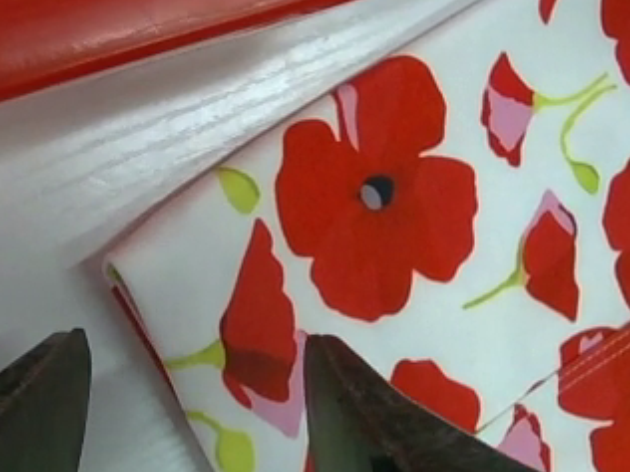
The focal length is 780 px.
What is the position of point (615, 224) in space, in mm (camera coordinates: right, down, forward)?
(88, -3, 241)

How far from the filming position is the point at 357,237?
198mm

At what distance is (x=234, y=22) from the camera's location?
0.341 ft

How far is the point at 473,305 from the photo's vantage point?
21.7cm

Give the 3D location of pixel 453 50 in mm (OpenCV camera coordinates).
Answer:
(36, -48, 211)

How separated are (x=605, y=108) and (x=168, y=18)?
0.567ft

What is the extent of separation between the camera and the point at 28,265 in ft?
0.528

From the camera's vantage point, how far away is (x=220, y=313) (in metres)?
0.179

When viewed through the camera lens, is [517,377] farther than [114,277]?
Yes

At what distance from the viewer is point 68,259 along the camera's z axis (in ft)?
0.542

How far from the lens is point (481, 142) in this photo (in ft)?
0.715

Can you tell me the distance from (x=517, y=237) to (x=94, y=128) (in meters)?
0.120

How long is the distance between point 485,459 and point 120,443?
0.349 feet

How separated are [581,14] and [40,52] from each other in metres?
0.182

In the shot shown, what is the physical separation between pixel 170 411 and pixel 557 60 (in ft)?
0.475

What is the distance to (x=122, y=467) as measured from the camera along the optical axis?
0.170 metres

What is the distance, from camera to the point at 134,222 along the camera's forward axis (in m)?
0.172

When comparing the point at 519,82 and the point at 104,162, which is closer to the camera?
the point at 104,162

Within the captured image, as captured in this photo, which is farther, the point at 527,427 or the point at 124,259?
the point at 527,427

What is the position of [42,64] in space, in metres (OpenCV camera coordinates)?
(-0.033, -0.021, 0.092)

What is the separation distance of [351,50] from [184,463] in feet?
0.357
